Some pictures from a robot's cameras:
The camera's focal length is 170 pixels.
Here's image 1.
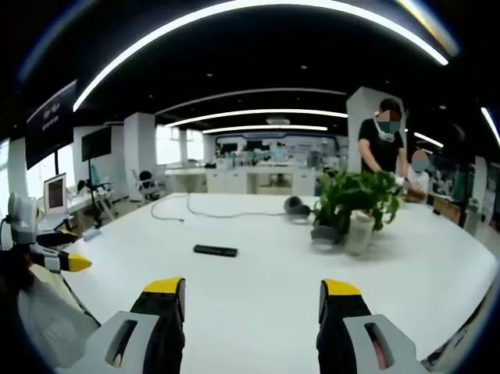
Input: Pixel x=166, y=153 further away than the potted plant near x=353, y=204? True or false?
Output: True.
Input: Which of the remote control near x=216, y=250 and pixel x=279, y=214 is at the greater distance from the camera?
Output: Pixel x=279, y=214.
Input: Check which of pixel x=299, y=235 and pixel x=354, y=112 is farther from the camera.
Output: Pixel x=354, y=112.
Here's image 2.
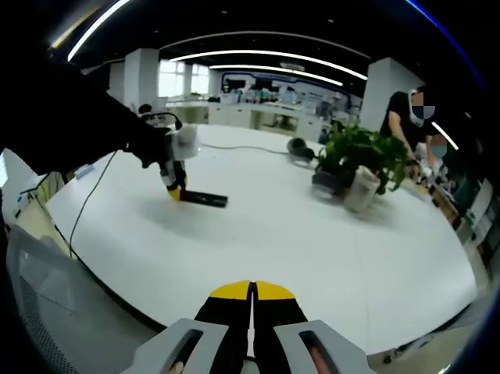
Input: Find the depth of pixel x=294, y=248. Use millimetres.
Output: Around 330mm.
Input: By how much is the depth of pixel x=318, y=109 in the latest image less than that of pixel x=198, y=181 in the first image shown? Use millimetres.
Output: 1129mm.
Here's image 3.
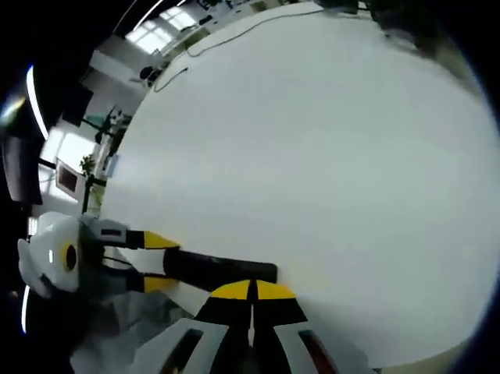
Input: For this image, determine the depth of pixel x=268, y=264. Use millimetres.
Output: Around 127mm.
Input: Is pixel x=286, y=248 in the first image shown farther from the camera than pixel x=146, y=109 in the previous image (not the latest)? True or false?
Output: False.
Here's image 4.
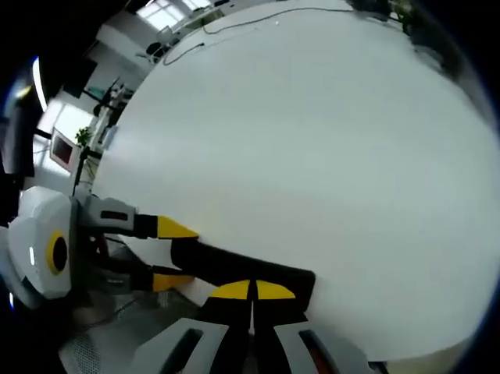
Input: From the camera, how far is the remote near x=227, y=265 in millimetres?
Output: Around 144mm.
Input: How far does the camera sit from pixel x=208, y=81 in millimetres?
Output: Around 240mm.
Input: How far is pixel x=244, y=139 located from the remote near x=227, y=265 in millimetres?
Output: Around 133mm.
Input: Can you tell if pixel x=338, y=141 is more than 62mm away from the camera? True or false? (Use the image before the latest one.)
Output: True.
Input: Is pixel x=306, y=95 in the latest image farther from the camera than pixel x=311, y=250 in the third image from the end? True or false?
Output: False.
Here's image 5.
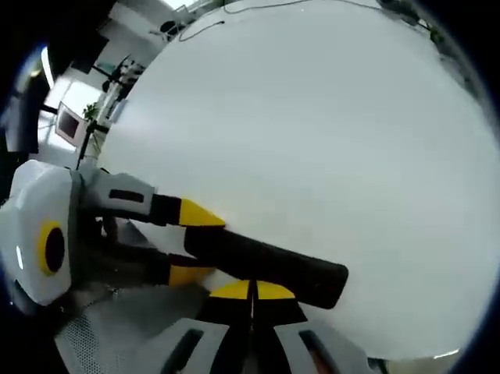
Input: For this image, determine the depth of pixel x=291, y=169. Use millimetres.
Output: Around 137mm.
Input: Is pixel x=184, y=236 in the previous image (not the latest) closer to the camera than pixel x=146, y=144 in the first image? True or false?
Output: True.
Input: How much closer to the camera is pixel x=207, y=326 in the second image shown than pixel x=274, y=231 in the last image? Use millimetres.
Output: 84mm.
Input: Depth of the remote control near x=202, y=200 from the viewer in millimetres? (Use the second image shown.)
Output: Around 412mm.
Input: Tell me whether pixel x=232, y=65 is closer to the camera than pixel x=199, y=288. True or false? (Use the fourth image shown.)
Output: False.
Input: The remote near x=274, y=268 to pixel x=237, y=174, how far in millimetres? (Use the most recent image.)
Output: Around 93mm.
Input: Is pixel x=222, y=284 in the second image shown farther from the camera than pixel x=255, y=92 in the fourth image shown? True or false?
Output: True.
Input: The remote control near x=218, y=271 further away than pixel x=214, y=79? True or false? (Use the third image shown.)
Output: False.
